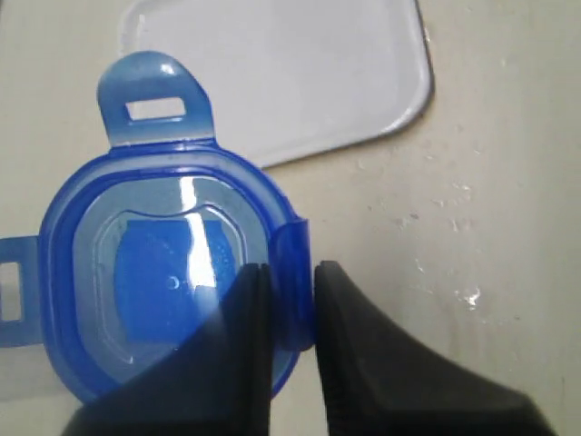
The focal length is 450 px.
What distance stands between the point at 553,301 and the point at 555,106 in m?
0.10

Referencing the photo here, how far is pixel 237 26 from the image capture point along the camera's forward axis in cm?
36.0

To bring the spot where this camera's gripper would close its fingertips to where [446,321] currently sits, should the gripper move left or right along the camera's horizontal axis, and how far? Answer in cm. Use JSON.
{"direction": "right", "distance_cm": 8.0}

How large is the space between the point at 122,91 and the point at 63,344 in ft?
0.24

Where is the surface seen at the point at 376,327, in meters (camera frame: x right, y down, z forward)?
(0.016, 0.023, 0.081)

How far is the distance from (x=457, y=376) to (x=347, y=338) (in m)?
0.02

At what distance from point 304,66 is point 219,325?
0.857 ft

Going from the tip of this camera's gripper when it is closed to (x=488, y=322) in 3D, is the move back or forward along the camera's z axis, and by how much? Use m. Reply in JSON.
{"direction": "forward", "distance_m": 0.103}

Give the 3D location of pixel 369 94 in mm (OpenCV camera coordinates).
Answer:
(51, -65, 285)

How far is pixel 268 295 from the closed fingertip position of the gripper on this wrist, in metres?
0.02

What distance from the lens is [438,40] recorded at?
0.897 feet

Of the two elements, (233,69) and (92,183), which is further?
(233,69)

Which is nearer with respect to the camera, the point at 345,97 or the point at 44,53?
the point at 345,97

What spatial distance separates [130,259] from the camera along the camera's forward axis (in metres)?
0.13

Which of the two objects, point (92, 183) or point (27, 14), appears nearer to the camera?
point (92, 183)

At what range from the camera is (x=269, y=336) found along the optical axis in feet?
0.34

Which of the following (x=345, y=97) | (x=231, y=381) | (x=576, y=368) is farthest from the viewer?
(x=345, y=97)

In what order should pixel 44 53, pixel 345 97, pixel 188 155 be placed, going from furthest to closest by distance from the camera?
pixel 44 53
pixel 345 97
pixel 188 155

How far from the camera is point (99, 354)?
12.9cm

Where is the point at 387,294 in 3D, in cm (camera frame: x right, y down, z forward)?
(5.5, 5.4, 25.0)

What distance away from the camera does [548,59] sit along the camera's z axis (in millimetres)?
240

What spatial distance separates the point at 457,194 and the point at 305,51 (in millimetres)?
150

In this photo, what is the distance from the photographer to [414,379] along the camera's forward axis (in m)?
0.06

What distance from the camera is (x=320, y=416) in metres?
0.25

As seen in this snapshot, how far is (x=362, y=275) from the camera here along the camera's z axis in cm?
26.0

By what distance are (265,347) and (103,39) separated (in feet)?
1.43

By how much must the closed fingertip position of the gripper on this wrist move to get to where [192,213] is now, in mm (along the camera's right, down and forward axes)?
(-29, -27, 6)
